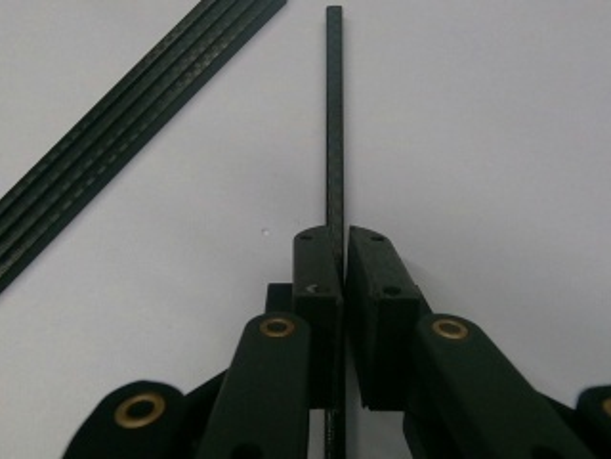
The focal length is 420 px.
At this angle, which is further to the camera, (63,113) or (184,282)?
(63,113)

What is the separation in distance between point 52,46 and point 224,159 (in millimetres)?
91

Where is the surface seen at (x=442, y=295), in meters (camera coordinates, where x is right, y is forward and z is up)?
(0.038, 0.116, -0.018)

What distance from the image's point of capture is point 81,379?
0.366ft

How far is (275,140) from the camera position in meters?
0.137

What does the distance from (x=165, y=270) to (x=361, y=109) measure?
8.2 cm

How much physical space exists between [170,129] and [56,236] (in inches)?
1.98

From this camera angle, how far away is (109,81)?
0.151 metres

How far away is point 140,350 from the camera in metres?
0.114

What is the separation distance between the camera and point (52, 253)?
0.126 meters

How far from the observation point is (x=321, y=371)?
7.8 cm

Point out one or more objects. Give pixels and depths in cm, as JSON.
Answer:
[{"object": "thin black rod", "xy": [335, 115], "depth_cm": 13.8}]

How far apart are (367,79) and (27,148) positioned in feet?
0.396

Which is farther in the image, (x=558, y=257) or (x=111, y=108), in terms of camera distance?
(x=111, y=108)

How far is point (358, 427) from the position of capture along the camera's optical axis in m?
0.087

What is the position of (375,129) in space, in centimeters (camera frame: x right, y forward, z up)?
(2.3, 13.7, 3.3)

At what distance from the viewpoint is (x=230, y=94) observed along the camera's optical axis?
0.478 ft
